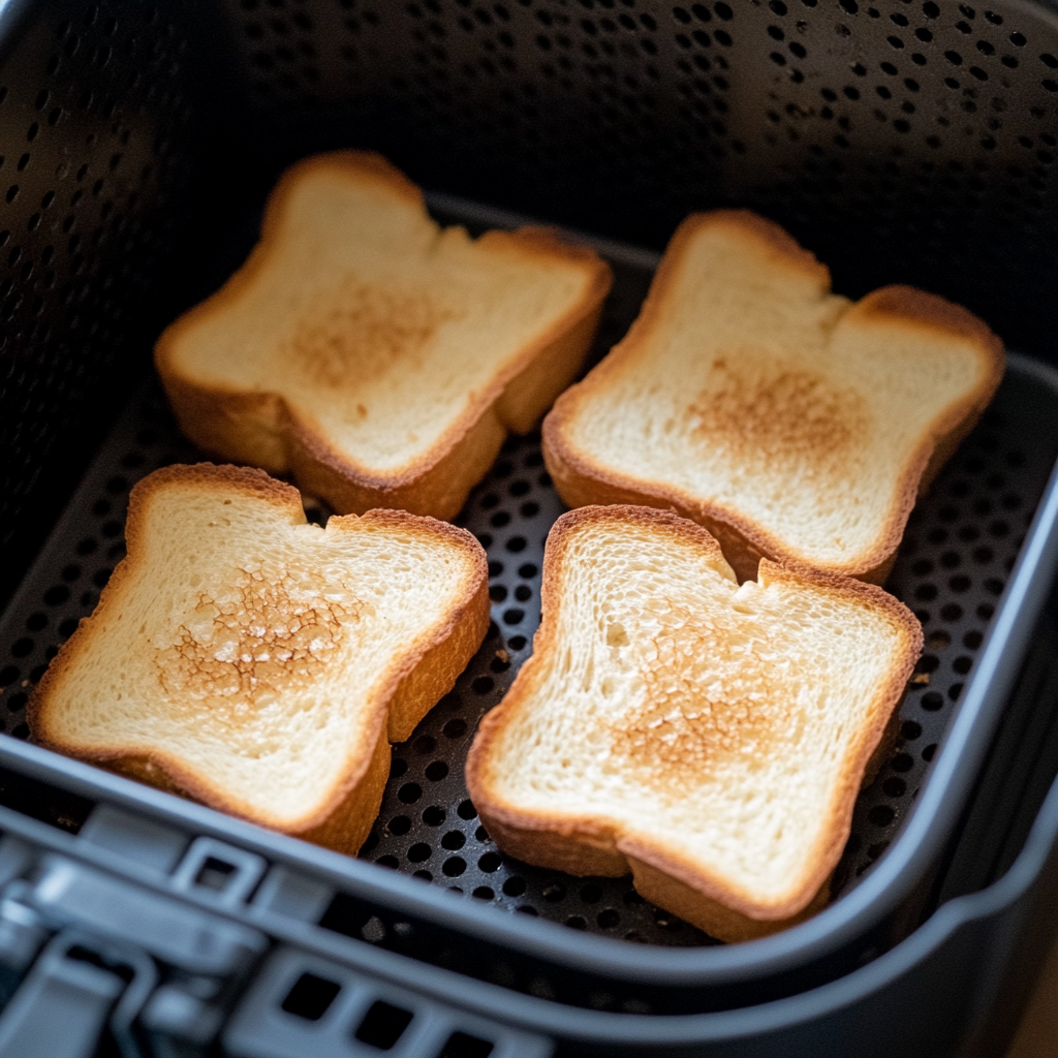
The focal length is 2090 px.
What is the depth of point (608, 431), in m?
0.568
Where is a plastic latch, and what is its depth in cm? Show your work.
Pixel: (142, 919)
Edge pixels: (36, 882), (254, 957)
Size in pixels = √((254 − 36)² + (957 − 882)²) = 231 px
Real size ≈ 4.6 cm
Depth = focal length × real size / size in pixels = 2090 × 4.6 / 231 = 41.6 cm
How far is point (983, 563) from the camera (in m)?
0.556
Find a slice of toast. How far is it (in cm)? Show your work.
Pixel: (776, 401)
Edge pixels: (557, 404), (988, 401)
Size in pixels = √((988 − 557)² + (404 − 401)²) = 431 px
Real size ≈ 11.7 cm
Depth = focal length × real size / size in pixels = 2090 × 11.7 / 431 = 56.7 cm
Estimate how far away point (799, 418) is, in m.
0.568
